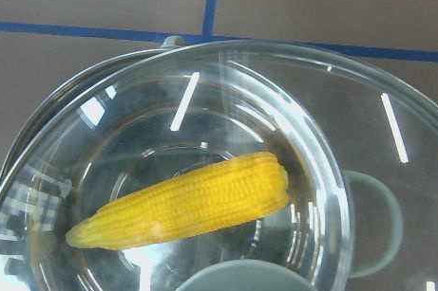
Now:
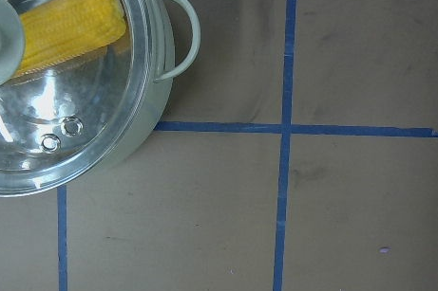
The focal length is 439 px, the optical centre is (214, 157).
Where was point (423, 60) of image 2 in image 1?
out of view
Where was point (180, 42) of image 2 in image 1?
hidden
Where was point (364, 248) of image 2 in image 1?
out of view
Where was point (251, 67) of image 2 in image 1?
[404, 238]
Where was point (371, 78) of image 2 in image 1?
out of view
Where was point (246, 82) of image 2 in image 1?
[397, 255]
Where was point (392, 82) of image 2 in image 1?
out of view
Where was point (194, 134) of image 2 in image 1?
out of view
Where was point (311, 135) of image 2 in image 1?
out of view
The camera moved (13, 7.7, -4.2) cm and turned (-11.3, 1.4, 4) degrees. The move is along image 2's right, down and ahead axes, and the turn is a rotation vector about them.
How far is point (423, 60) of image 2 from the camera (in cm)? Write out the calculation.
Match in image 1: out of view, so can't triangulate
Estimated depth ≈ 45.3 cm
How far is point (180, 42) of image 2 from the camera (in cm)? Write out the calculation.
Match in image 1: hidden, so can't triangulate
Estimated depth ≈ 46.2 cm
